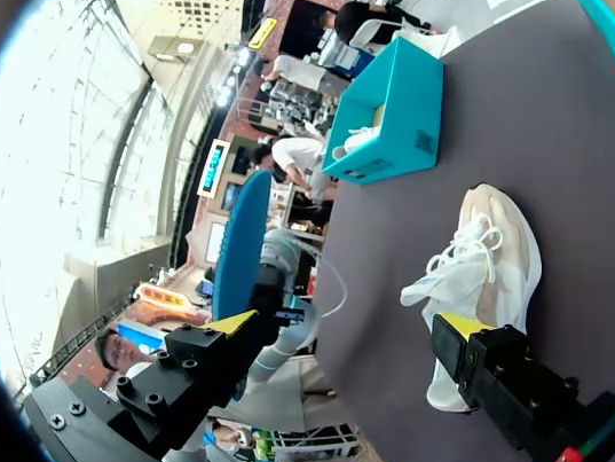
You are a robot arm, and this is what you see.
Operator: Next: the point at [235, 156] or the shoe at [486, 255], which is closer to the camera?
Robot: That's the shoe at [486, 255].
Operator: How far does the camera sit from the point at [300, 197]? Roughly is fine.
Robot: Roughly 272 centimetres.
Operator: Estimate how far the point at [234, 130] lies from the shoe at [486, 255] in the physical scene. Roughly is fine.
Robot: I get 707 centimetres.
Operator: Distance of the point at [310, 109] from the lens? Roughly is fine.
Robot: Approximately 415 centimetres.
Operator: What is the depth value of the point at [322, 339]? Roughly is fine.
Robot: I'd estimate 79 centimetres.
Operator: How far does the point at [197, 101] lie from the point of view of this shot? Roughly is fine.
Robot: The point at [197, 101] sits about 559 centimetres away.
